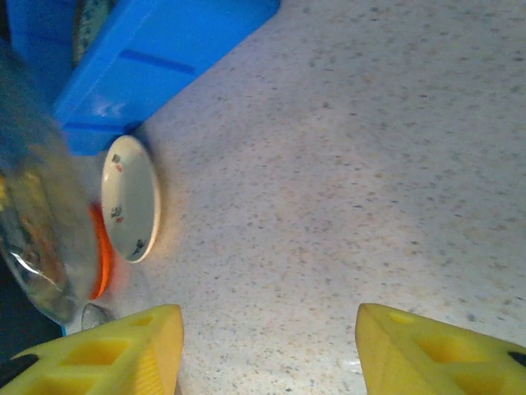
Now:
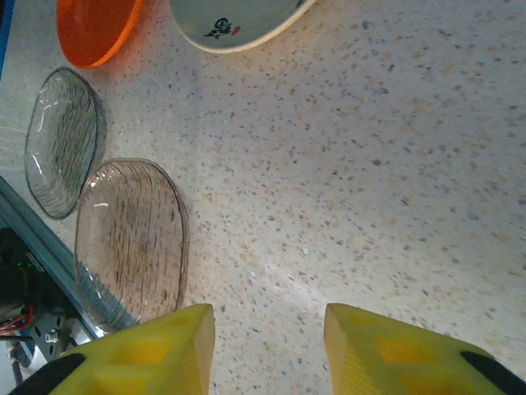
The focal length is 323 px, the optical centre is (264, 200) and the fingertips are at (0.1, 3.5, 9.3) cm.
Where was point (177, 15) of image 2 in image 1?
[119, 250]
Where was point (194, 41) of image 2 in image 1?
[129, 260]
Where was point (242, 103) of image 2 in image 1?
[163, 277]
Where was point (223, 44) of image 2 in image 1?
[140, 254]
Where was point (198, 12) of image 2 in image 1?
[126, 244]
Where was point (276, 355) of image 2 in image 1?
out of view
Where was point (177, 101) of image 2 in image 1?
[141, 292]
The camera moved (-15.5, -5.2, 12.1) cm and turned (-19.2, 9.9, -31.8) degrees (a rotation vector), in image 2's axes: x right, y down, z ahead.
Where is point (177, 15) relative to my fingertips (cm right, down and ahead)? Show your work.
In image 1: (119, 250)
Lens distortion: small
Corrected for the turn = (119, 250) rotated by (19.2, -9.9, 31.8) degrees = (65, 30)
Disparity in x = 65 - 177 = -112 px
Pixels from centre = 65 - 264 = -199 px
Depth = (focal length · move right - pixels from centre · move ahead) / disparity = (323 · (-15.5) - (-199) · 12.1) / (-112) = (-5006.5 - (-2407.9)) / (-112) = -2598.6 / (-112) = 23.2 cm
Right of the camera ≈ -6.3 cm
Down from the camera ≈ -13.5 cm
Offset = (right, down, depth) - fingertips = (-6.3, -13.5, 23.2) - (0.1, 3.5, 9.3) = (-6.4, -17.0, 13.9) cm
Would the fingertips close on that exact spot? no
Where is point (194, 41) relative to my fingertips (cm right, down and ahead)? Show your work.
In image 1: (129, 260)
Lens distortion: small
Corrected for the turn = (129, 260) rotated by (19.2, -9.9, 31.8) degrees = (72, 48)
Disparity in x = 72 - 194 = -122 px
Pixels from centre = 72 - 264 = -192 px
Depth = (focal length · move right - pixels from centre · move ahead) / disparity = (323 · (-15.5) - (-192) · 12.1) / (-122) = (-5006.5 - (-2323.2)) / (-122) = -2683.3 / (-122) = 22.0 cm
Right of the camera = (x - centre x) · depth / focal length = (194 - 264) · 22.0 / 323 = -4.8 cm
Down from the camera = (y - centre y) · depth / focal length = (41 - 200) · 22.0 / 323 = -10.8 cm
Offset = (right, down, depth) - fingertips = (-4.8, -10.8, 22.0) - (0.1, 3.5, 9.3) = (-4.9, -14.3, 12.7) cm
Would the fingertips close on that exact spot? no
